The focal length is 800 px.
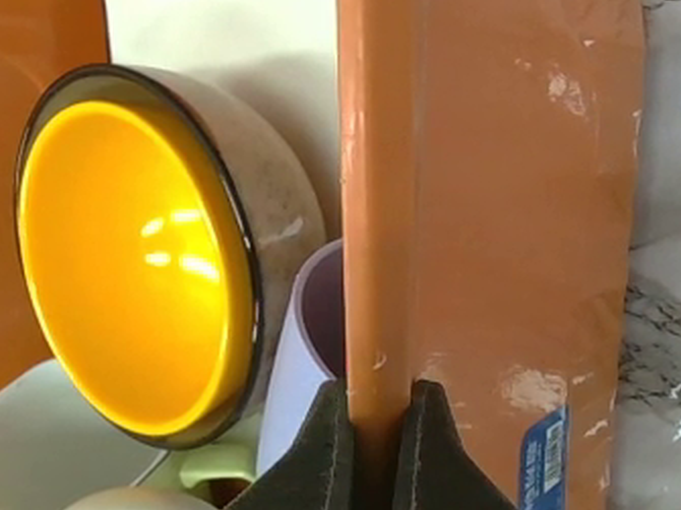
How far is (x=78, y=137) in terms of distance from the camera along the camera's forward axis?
0.27 meters

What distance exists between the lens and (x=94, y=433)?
317 mm

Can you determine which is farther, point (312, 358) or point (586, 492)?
point (586, 492)

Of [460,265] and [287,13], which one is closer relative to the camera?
[460,265]

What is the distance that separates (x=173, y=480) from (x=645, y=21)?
22.0cm

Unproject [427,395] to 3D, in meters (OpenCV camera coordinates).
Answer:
(0.015, 0.024, 0.132)

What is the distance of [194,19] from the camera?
0.948 ft

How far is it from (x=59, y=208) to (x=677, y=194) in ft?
0.68

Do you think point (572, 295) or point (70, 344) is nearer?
point (572, 295)

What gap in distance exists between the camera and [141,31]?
12.13 inches

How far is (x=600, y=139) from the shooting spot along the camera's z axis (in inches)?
8.52

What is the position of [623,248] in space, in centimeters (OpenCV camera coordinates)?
(9.0, -0.2, 24.6)

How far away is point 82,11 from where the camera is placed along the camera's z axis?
0.34m

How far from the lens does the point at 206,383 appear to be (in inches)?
9.78

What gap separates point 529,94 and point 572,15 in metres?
0.03

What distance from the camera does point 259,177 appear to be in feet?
0.78

